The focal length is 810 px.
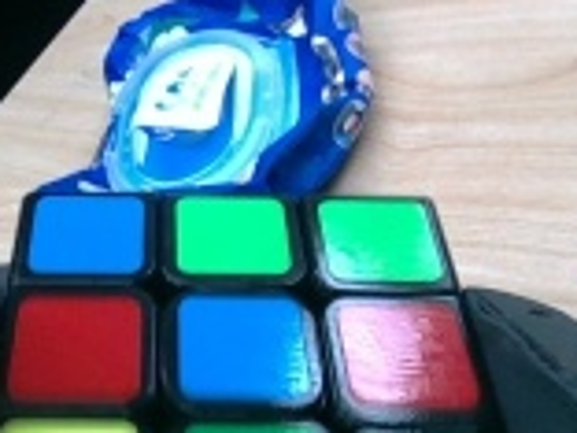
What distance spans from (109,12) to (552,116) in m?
0.345

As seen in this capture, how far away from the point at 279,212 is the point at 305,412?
4.8 centimetres

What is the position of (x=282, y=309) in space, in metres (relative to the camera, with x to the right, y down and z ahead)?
(-0.001, 0.012, 0.106)

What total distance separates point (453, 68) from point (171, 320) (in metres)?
0.263

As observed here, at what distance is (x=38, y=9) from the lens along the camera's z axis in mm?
1067

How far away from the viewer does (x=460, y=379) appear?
9.9cm

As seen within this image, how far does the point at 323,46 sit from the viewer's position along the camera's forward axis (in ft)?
1.169

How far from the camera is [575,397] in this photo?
0.080 meters

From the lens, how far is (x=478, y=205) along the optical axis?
28.6 cm

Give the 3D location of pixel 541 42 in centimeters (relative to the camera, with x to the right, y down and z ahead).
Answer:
(9.4, -6.5, 32.9)

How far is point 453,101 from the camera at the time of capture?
0.328 metres

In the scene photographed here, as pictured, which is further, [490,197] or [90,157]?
[90,157]

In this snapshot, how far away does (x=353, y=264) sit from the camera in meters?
0.119

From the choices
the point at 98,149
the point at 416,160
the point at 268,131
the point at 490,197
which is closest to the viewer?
the point at 490,197

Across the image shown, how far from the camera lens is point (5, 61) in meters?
1.016

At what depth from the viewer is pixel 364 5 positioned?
1.326ft

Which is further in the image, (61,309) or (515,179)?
(515,179)

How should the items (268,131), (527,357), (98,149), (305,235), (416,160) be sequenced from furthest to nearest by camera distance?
(98,149), (268,131), (416,160), (305,235), (527,357)

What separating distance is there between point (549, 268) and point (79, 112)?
1.003 ft

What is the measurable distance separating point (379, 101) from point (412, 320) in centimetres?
24.9

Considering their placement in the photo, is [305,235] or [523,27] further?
[523,27]

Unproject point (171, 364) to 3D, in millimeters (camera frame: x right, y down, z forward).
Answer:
(-14, 17, 93)

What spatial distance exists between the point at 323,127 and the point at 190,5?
0.162m
